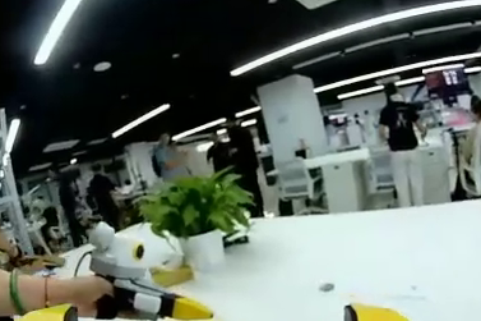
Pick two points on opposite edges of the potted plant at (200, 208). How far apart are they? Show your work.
Actual size ≈ 28.1 cm
Edge pixels: (176, 237), (232, 174)
Size in pixels = √((232 − 176)² + (237 − 174)²) = 84 px
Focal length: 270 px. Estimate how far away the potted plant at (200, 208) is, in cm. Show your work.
Distance from the camera = focal length × actual size ÷ size in pixels = 270 × 28.1 ÷ 84 = 90.3 cm
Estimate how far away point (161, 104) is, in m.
5.087
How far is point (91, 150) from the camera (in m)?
5.539
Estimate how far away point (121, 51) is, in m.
2.907
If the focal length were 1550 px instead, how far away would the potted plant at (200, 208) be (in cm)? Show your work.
Distance from the camera = focal length × actual size ÷ size in pixels = 1550 × 28.1 ÷ 84 = 518.5 cm
